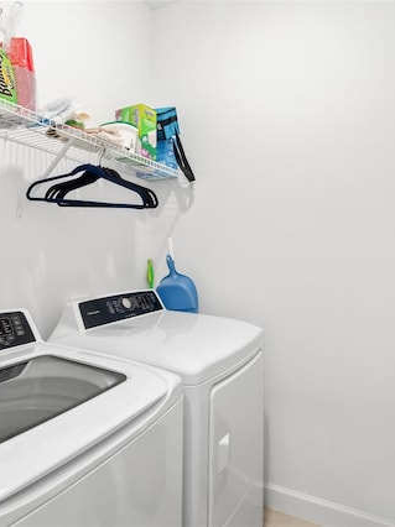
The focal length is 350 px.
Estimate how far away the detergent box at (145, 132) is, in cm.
178.8
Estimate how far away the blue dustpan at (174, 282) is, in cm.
203.1
